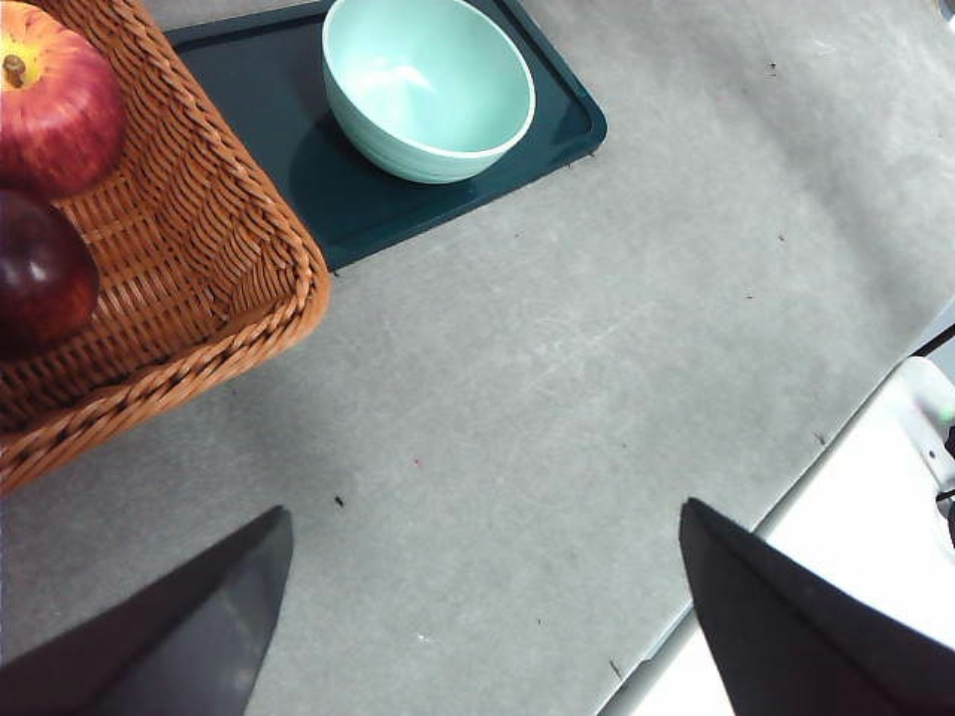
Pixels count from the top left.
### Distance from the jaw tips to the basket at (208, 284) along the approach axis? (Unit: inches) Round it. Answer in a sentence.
I'd say 8 inches.

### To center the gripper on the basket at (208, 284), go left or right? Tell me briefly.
Going by the photo, left.

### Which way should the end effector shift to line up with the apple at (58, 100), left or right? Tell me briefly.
The apple at (58, 100)? left.

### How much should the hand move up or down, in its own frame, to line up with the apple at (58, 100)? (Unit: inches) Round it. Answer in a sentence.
Offset is 3 inches up.

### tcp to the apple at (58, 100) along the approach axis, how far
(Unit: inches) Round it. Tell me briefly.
Still 7 inches.

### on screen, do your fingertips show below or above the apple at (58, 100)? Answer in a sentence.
In the camera image, the fingertips are below the apple at (58, 100).

